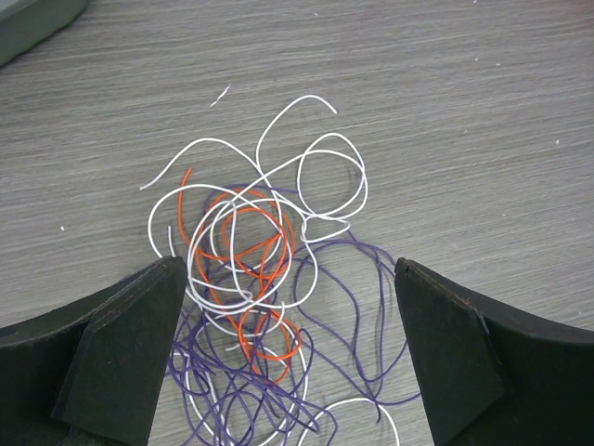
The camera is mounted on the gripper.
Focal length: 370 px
### In terms of depth, which comes first from the camera: the spot at <61, 427> or the spot at <417, 239>?
the spot at <61, 427>

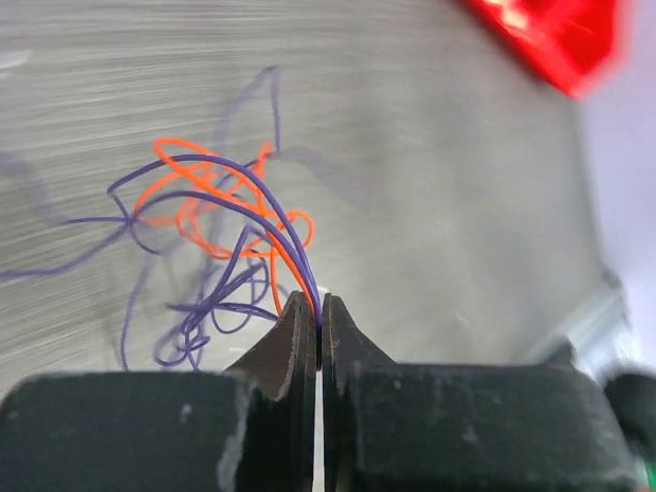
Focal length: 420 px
### In terms of depth, which comes first from the camera: the spot at <267, 83> or the spot at <42, 411>?
the spot at <42, 411>

